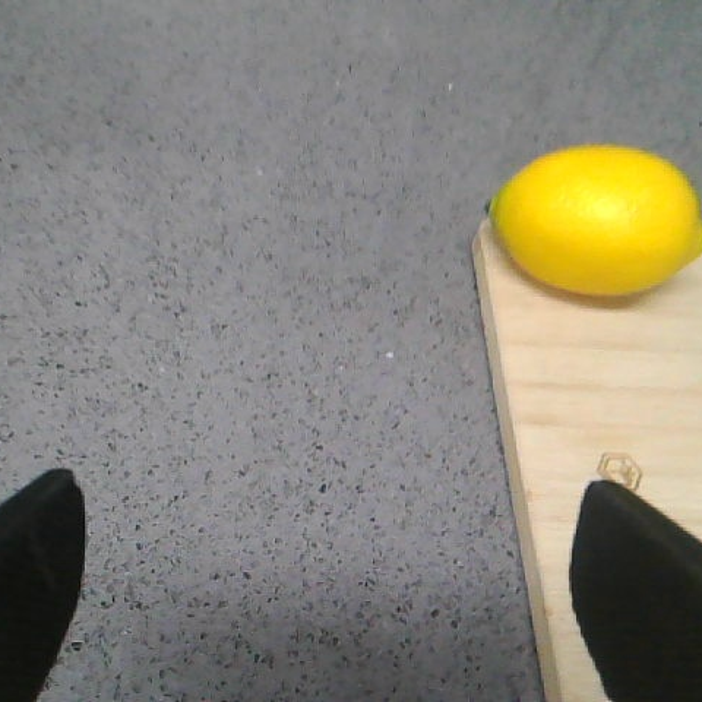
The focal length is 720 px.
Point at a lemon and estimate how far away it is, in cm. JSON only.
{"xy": [595, 218], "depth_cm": 29.6}
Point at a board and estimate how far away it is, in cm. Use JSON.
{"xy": [664, 391], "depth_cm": 31.5}
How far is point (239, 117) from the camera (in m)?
0.417
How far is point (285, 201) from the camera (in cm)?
38.2
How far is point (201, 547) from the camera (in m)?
0.273
